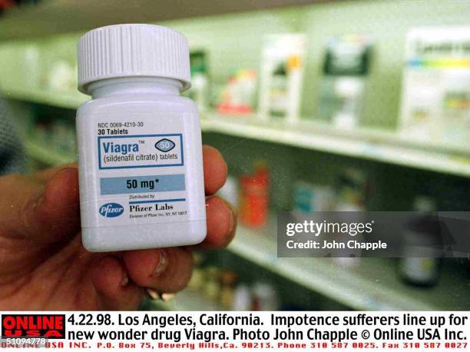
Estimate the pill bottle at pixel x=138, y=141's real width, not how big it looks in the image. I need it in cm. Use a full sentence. The span of the pill bottle at pixel x=138, y=141 from edge to edge is 4.0 centimeters.
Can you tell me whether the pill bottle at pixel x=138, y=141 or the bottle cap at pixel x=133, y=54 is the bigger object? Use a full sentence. Out of the pill bottle at pixel x=138, y=141 and the bottle cap at pixel x=133, y=54, the one that is bigger in person is the pill bottle.
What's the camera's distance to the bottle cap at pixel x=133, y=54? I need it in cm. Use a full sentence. Judging by eye, the bottle cap at pixel x=133, y=54 is 17.5 centimeters from the camera.
